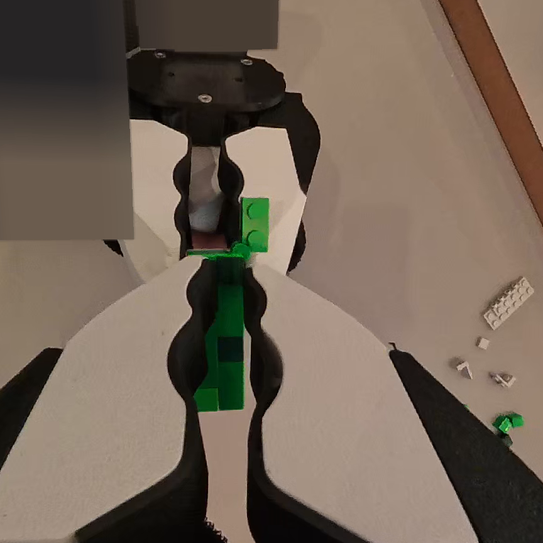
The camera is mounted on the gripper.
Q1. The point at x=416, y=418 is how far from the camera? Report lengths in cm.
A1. 8.2 centimeters.

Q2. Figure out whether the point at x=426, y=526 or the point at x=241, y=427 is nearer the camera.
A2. The point at x=426, y=526.

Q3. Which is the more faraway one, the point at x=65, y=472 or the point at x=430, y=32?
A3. The point at x=430, y=32.

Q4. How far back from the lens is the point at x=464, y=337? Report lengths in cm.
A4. 41.9 centimeters.

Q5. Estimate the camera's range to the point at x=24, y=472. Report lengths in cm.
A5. 6.7 centimeters.

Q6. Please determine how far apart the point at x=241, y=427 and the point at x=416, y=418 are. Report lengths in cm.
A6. 30.1 centimeters.

